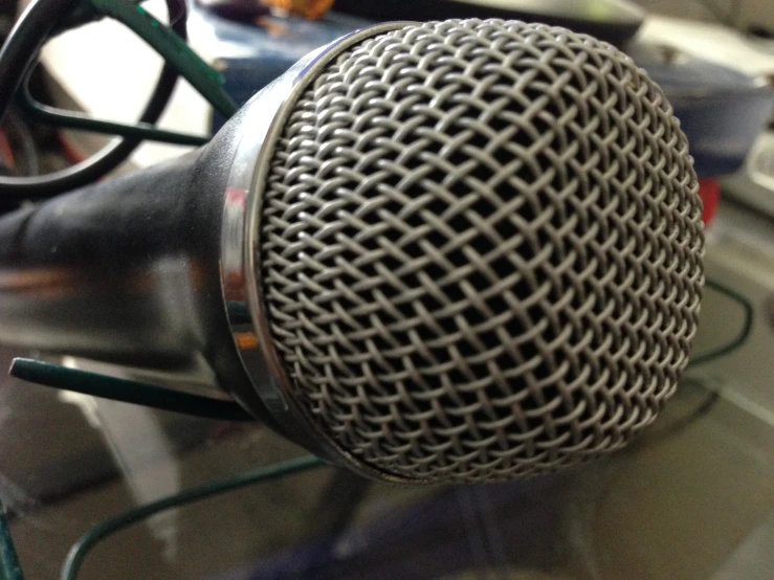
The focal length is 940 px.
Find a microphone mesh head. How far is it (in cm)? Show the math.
Position in the image: (480, 249)
Edge pixels: (467, 478), (495, 23)
Apparent size = √((495 - 467)² + (478 - 23)²) = 456 px
Physical size ≈ 4.8 cm
Depth = focal length · physical size / apparent size = 940 · 4.8 / 456 = 9.9 cm
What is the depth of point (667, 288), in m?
0.105
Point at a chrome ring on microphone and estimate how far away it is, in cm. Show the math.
Position in the image: (249, 242)
Edge pixels: (268, 85), (293, 440)
Apparent size = √((293 - 268)² + (440 - 85)²) = 356 px
Physical size ≈ 4.2 cm
Depth = focal length · physical size / apparent size = 940 · 4.2 / 356 = 11.1 cm
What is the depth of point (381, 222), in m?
0.096
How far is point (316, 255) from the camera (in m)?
0.100
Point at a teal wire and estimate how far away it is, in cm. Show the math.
Position in the image: (125, 389)
Edge pixels: (12, 366), (252, 419)
Apparent size = √((252 - 12)² + (419 - 366)²) = 246 px
Physical size ≈ 3.7 cm
Depth = focal length · physical size / apparent size = 940 · 3.7 / 246 = 14.1 cm
